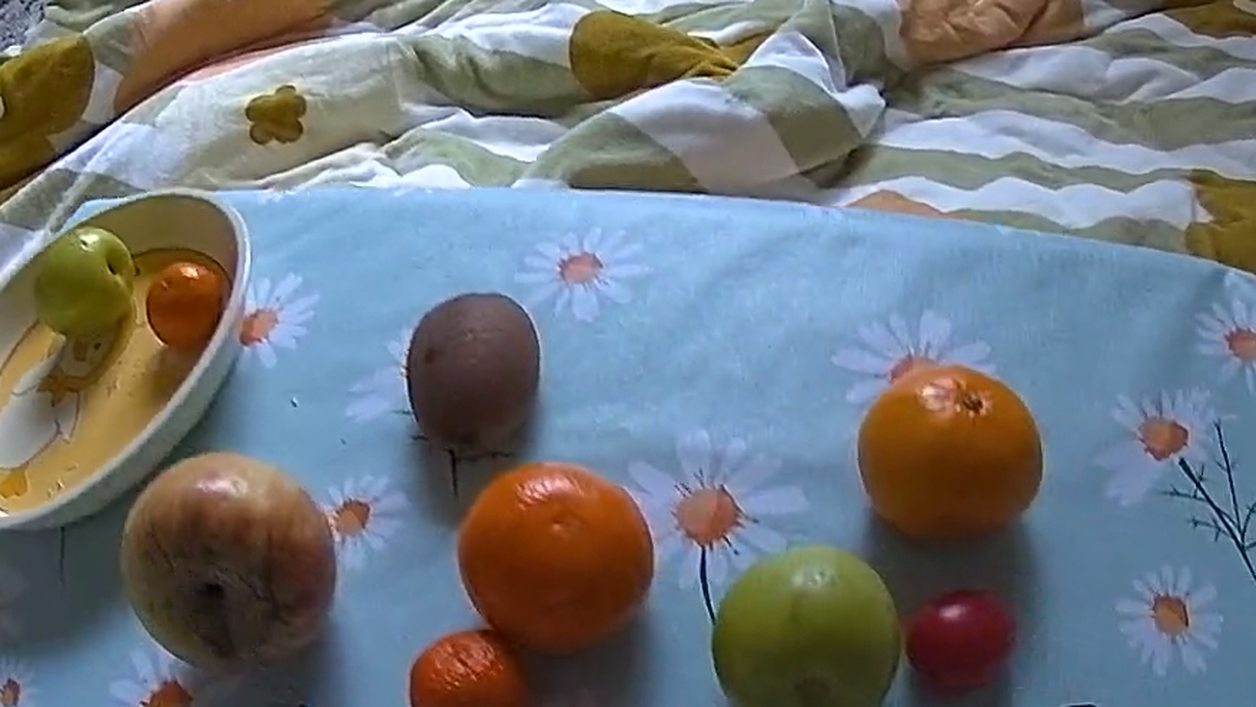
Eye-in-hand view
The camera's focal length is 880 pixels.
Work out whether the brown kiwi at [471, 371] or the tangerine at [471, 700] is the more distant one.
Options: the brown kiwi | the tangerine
the brown kiwi
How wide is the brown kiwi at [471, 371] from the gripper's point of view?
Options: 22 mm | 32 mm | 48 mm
48 mm
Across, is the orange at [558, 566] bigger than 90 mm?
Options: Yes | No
No
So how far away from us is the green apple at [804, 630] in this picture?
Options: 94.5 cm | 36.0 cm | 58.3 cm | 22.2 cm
22.2 cm
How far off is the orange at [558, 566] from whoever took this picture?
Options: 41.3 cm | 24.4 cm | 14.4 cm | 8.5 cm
24.4 cm
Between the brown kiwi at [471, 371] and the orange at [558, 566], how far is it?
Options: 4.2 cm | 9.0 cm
9.0 cm
